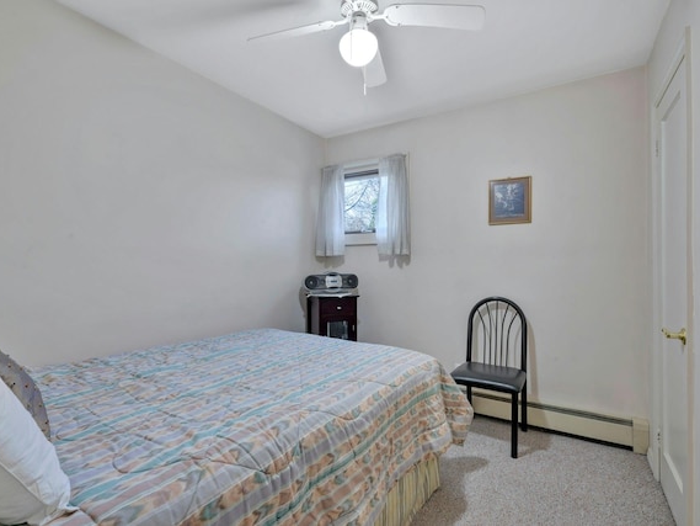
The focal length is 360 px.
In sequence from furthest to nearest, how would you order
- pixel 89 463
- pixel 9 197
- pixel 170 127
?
pixel 170 127, pixel 9 197, pixel 89 463

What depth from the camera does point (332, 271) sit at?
3709mm

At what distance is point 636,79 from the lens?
8.01ft

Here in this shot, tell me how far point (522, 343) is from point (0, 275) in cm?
309

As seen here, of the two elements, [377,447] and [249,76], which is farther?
[249,76]

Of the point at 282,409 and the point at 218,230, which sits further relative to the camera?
the point at 218,230

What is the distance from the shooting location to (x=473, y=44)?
7.19ft

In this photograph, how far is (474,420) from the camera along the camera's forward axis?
9.25 ft

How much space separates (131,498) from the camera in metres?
0.75

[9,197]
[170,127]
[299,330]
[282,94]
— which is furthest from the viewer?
[299,330]

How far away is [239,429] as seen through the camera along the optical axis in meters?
1.06

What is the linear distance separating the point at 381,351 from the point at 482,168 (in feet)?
5.89

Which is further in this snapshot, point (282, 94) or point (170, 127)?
point (282, 94)

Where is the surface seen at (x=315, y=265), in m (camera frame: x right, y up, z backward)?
(-0.35, -0.03, -3.68)

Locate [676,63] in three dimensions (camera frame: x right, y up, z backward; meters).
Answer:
(1.44, 0.88, -1.66)

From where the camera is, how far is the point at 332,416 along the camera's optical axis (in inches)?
48.5

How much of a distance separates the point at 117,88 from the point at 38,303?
1.28m

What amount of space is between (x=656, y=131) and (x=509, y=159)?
35.1 inches

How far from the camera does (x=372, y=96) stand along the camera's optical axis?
286 centimetres

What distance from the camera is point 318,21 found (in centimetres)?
200

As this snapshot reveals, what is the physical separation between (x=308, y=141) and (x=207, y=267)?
5.57 ft

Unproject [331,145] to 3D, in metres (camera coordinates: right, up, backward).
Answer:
(-0.20, 1.22, -3.77)

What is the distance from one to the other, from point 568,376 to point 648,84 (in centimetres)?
197
